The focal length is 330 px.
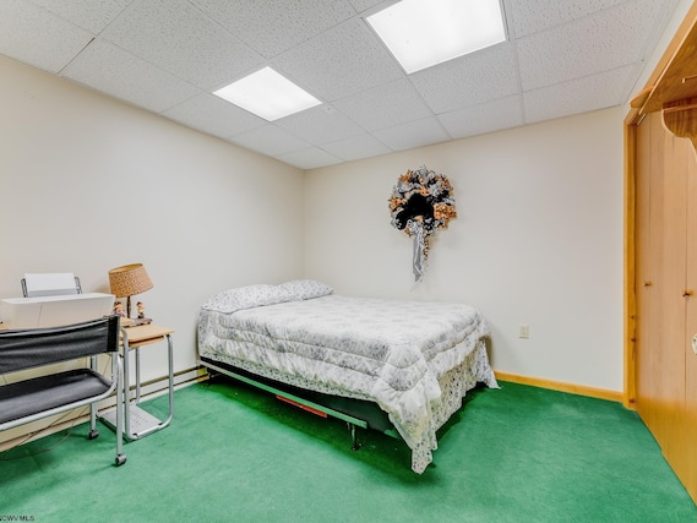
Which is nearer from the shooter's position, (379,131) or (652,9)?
(652,9)

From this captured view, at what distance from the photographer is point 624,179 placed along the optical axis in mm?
2498

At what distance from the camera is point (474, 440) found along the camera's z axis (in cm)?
200

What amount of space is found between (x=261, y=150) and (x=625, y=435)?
3.74 meters

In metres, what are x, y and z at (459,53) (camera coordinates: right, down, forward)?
(0.65, -1.22, 1.96)

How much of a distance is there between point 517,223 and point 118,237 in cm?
323

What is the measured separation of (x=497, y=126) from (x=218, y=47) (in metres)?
2.28

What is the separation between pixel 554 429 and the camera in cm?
211

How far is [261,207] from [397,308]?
1.85 m

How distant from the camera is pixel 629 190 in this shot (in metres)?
2.44

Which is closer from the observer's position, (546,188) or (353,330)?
(353,330)

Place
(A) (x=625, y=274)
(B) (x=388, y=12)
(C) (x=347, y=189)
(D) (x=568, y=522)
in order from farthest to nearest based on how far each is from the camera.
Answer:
(C) (x=347, y=189)
(A) (x=625, y=274)
(B) (x=388, y=12)
(D) (x=568, y=522)

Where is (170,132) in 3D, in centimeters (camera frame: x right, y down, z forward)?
(-150, -109, 280)

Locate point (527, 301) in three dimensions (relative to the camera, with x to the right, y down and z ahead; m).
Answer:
(1.55, 0.35, 2.89)

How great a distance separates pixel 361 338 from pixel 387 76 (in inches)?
65.8

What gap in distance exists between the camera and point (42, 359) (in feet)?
4.87

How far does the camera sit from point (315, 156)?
3.73 metres

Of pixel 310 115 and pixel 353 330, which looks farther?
pixel 310 115

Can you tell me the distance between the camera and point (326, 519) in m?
1.40

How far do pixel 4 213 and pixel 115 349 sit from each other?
43.8 inches

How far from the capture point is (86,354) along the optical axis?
5.37ft

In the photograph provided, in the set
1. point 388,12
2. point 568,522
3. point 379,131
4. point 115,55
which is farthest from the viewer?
point 379,131

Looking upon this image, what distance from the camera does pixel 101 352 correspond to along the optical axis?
1.69 metres
